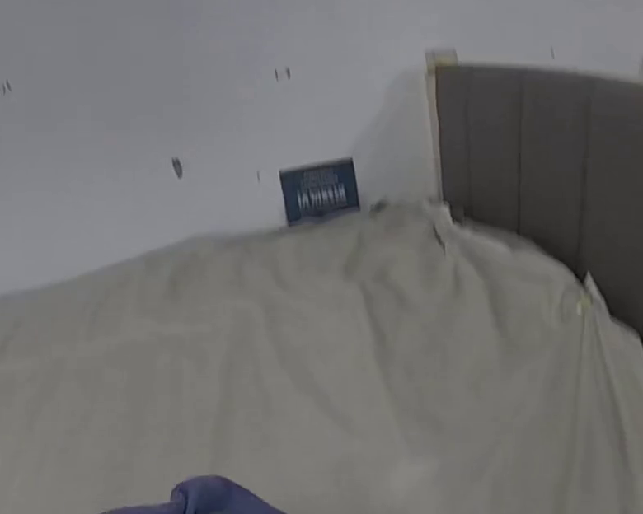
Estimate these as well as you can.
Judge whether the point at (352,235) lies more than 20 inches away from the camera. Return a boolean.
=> true
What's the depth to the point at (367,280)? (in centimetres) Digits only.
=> 73.3
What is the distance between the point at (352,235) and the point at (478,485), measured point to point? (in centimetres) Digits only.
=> 61.1
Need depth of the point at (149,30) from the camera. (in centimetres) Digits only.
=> 89.3
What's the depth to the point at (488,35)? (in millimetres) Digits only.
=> 1081
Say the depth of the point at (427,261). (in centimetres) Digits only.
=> 76.3
